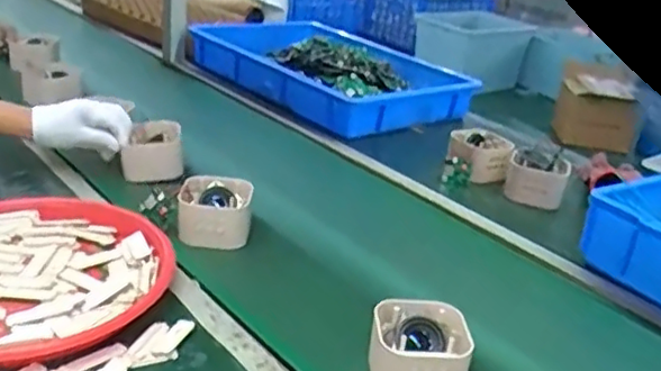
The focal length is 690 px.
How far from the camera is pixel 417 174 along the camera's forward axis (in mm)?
1366

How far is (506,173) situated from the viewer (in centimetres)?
111.8

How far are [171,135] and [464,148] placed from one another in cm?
46.8

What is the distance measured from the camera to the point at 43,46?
1454mm

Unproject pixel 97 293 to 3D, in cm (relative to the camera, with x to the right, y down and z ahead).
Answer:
(-24.1, 11.2, 71.8)

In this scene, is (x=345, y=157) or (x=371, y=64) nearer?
(x=345, y=157)

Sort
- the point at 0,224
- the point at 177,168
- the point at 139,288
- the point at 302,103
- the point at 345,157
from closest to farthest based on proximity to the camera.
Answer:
1. the point at 139,288
2. the point at 0,224
3. the point at 177,168
4. the point at 345,157
5. the point at 302,103

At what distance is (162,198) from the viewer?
89.0cm

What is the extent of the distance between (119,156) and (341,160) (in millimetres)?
371

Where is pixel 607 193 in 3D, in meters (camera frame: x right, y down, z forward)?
(0.356, 0.011, 0.893)

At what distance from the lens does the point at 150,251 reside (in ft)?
2.595

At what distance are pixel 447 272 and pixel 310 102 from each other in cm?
49.7

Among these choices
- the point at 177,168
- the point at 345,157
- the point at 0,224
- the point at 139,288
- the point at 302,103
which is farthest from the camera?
the point at 302,103

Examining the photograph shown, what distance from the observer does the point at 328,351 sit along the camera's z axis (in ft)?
2.951

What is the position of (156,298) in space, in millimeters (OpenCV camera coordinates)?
(-175, 114, 702)

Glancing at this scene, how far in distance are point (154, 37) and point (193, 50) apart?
30.8 cm

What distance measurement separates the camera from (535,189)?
1.064 m

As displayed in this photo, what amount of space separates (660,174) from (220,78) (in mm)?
911

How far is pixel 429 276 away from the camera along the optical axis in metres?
0.982

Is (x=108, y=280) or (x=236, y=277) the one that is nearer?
(x=108, y=280)

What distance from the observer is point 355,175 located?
44.82 inches

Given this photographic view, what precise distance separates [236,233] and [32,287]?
0.248 metres

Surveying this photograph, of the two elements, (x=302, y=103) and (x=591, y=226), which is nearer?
(x=591, y=226)
